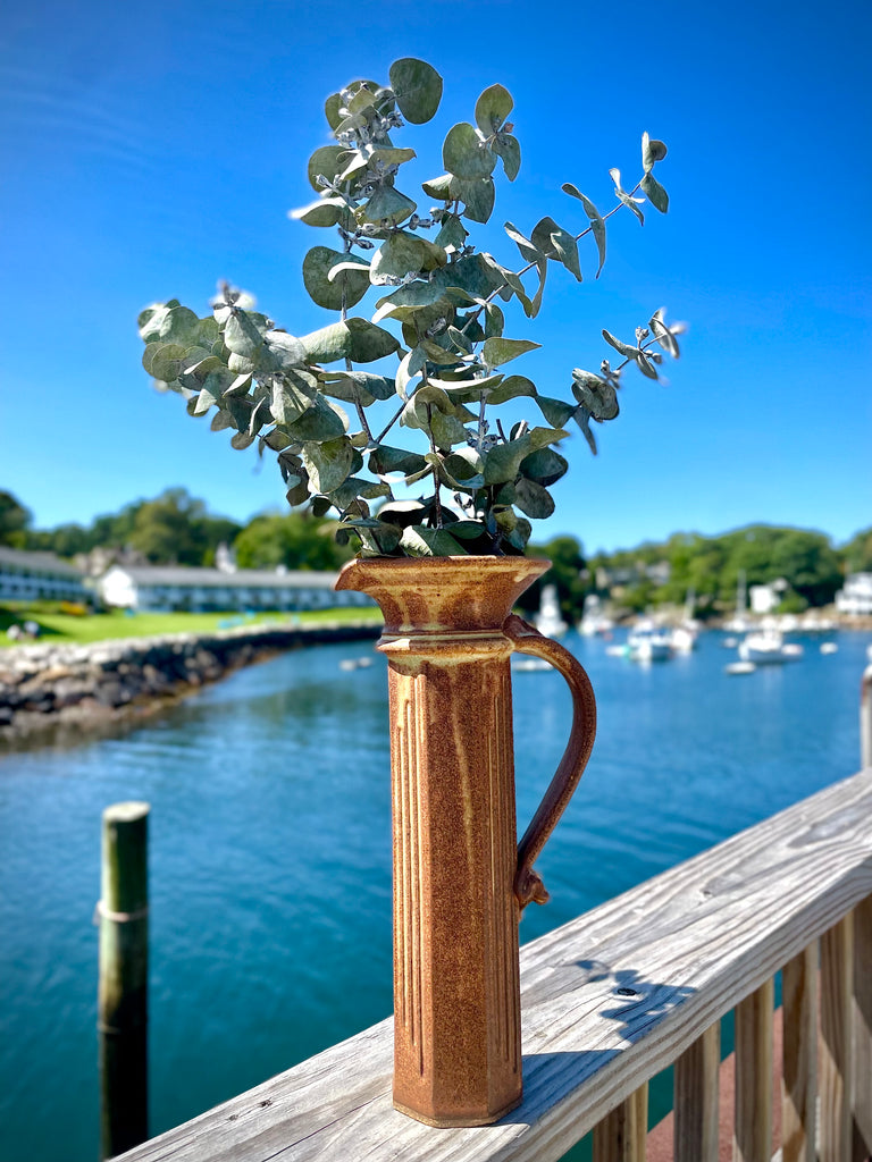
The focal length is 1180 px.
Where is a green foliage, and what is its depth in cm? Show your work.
Position in the image: (407, 327)
Edges: (342, 536), (491, 85)
Span in the image = sqrt((491 - 342)**2 + (536 - 85)**2) = 475 px
Real span ~ 24.2 cm
Distance from the camera = focal length * real span / span in the image = 1180 * 24.2 / 475 = 60.1 cm
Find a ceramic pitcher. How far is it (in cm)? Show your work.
Position in the image: (462, 822)
Edges: (462, 557), (462, 1123)
Span in the image = 1123 - 557 = 566 px
Real span ~ 29.8 cm
Distance from the camera = focal length * real span / span in the image = 1180 * 29.8 / 566 = 62.1 cm
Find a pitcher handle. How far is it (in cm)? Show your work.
Position in the image: (570, 756)
Edges: (542, 902), (559, 643)
Span in the image = sqrt((559 - 542)**2 + (902 - 643)**2) = 260 px
Real span ~ 14.8 cm
Distance from the camera = focal length * real span / span in the image = 1180 * 14.8 / 260 = 67.2 cm
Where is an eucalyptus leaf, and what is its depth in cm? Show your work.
Position in the image: (349, 342)
Edges: (302, 345), (396, 340)
Span in the image = sqrt((396 - 302)**2 + (345 - 340)**2) = 94 px
Real span ~ 4.7 cm
Distance from the camera = focal length * real span / span in the image = 1180 * 4.7 / 94 = 59.0 cm
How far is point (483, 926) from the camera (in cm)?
61.8
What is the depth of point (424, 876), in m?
0.62
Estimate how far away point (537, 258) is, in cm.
61.2
